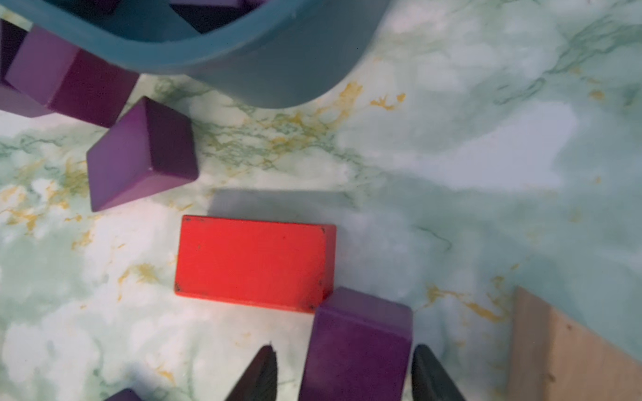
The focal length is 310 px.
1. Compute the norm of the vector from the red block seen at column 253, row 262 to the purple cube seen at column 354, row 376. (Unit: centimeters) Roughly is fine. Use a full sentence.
The vector from the red block seen at column 253, row 262 to the purple cube seen at column 354, row 376 has a length of 5 cm.
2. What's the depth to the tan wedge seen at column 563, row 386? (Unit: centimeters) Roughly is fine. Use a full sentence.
In this image, the depth of the tan wedge seen at column 563, row 386 is roughly 8 cm.
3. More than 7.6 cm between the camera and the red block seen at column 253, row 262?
yes
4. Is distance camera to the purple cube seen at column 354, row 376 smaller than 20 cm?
yes
